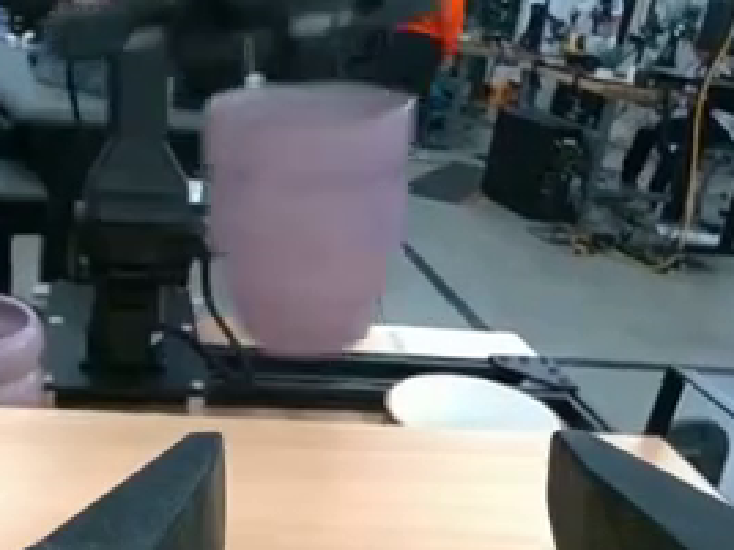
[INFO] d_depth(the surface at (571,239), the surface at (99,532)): 452.0 cm
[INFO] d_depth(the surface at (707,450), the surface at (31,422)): 33.5 cm
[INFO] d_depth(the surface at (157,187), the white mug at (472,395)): 13.3 cm
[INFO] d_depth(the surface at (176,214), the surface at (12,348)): 13.0 cm
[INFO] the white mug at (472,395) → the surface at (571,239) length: 423.6 cm
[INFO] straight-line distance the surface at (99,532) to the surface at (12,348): 44.1 cm
